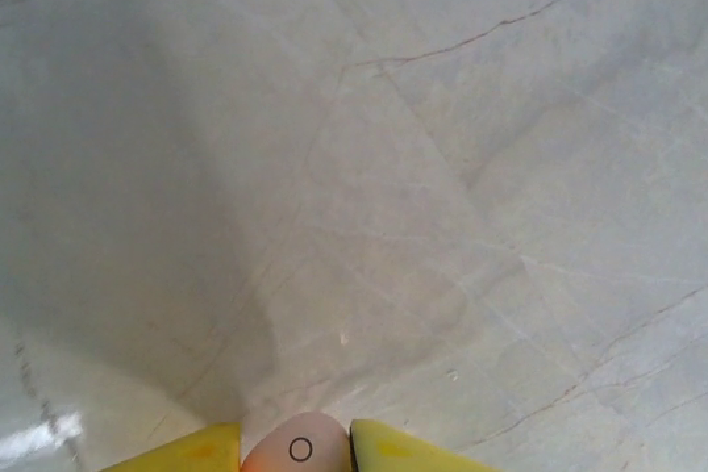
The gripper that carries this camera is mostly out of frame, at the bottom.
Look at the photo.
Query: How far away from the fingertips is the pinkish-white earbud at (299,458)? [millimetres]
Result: 7 mm.
